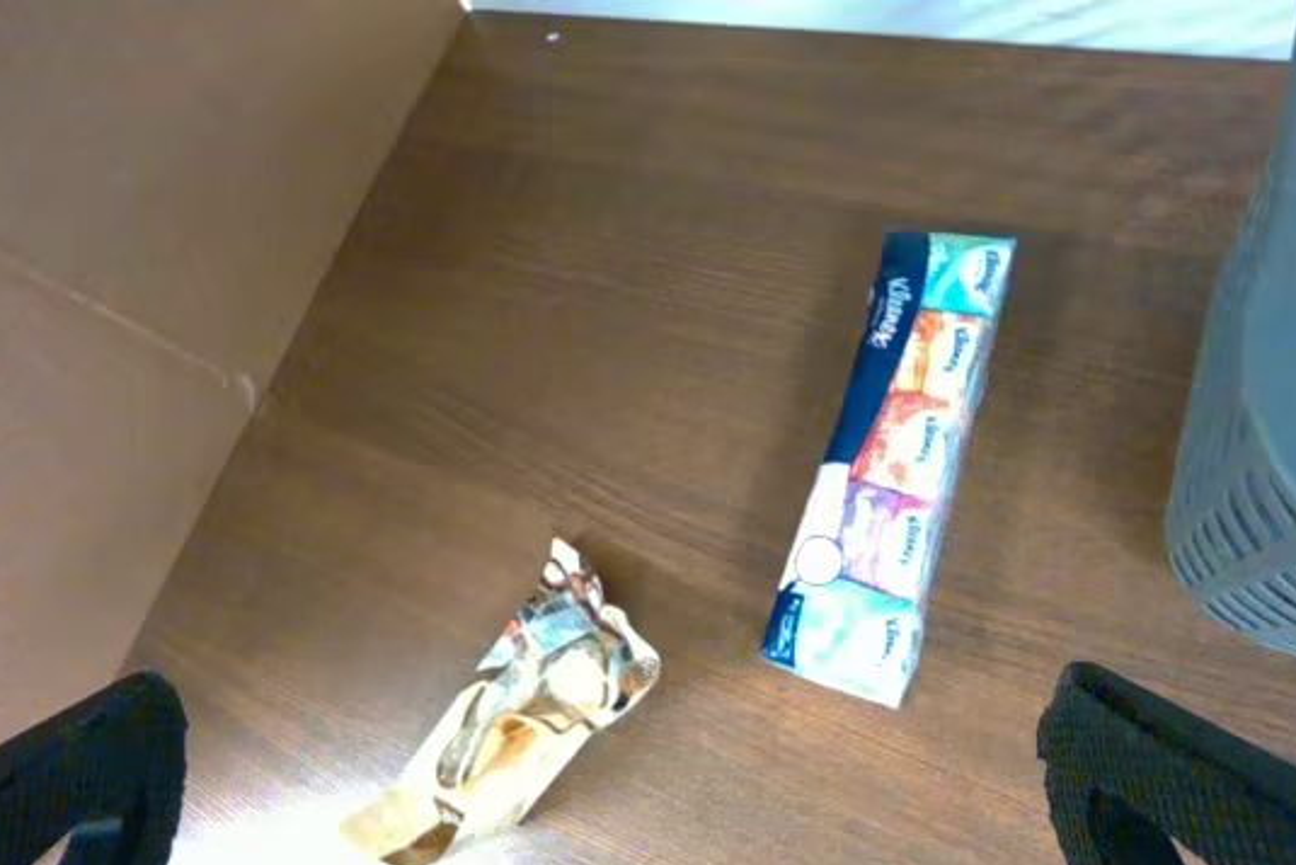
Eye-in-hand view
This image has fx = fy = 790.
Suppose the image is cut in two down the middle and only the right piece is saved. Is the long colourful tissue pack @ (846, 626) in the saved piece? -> yes
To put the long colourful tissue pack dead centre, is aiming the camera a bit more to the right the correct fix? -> yes
